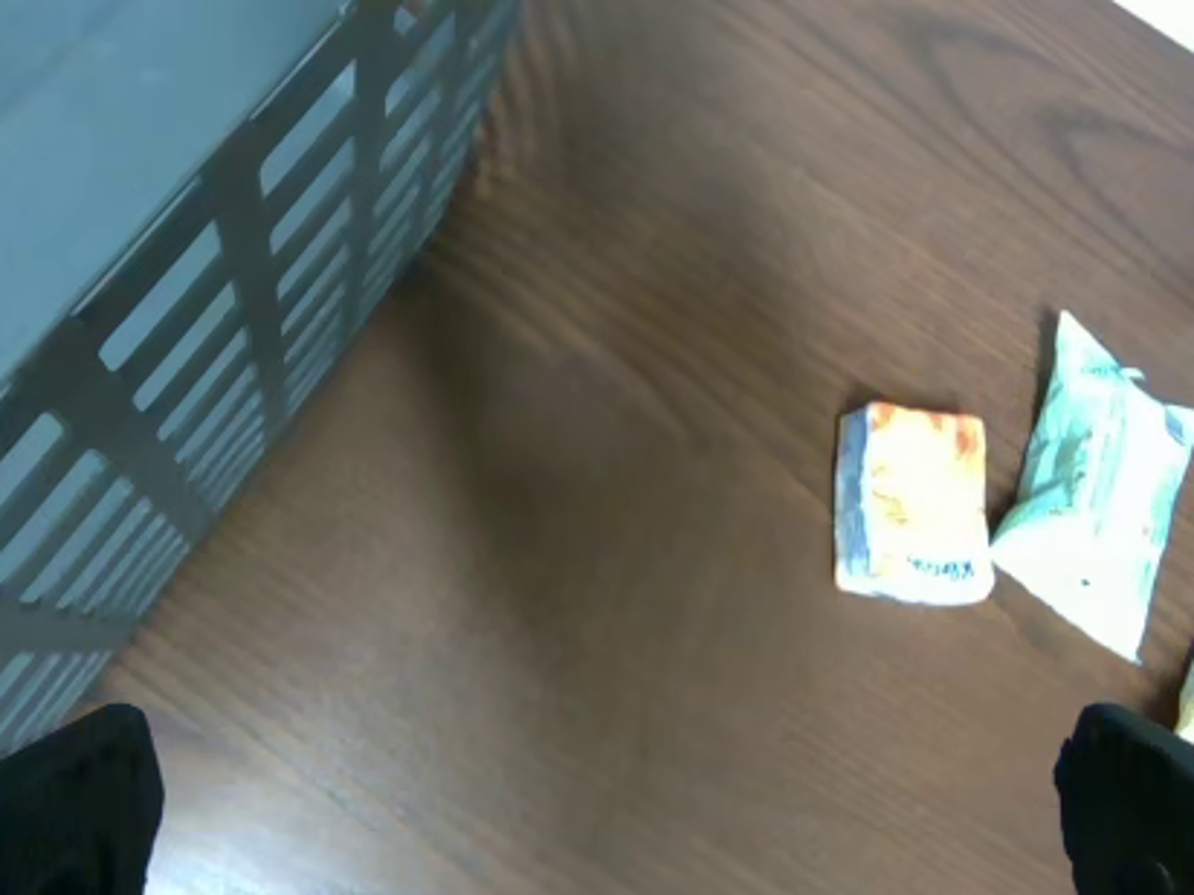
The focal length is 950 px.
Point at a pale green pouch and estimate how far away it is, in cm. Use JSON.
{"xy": [1079, 540], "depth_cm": 36.3}
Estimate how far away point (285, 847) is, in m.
0.307
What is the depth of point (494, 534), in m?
0.351
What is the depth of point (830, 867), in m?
0.343
